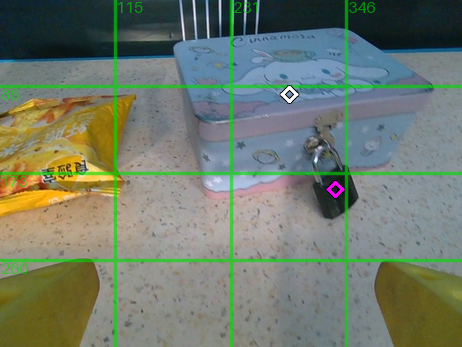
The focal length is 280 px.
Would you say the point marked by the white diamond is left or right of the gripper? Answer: For the point marked by the white diamond, it's right.
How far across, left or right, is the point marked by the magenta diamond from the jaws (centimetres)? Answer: 7 centimeters right to line up with the point marked by the magenta diamond.
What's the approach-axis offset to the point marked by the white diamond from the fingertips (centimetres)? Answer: Something like 13 centimeters.
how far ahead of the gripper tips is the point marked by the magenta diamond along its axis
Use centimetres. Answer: 10 centimeters more.
